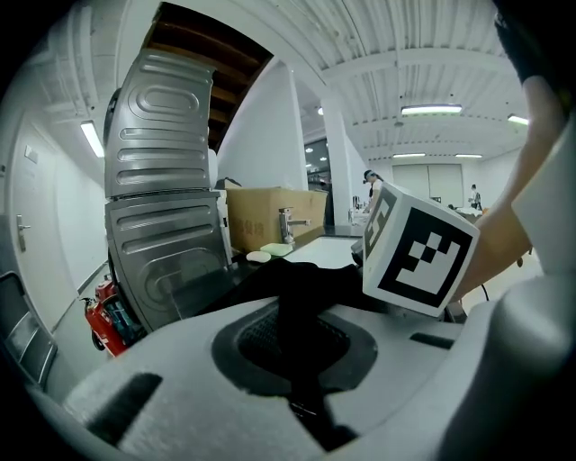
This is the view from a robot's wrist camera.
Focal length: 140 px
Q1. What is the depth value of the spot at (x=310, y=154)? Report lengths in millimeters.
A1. 4421 millimeters

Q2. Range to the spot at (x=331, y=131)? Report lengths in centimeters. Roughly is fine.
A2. 170 centimeters

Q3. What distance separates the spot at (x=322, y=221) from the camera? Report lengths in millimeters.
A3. 1076 millimeters

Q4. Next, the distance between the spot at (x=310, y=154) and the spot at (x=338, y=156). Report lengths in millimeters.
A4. 3137 millimeters

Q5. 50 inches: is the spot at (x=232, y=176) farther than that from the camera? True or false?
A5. true

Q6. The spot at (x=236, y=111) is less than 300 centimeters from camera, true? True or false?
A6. true

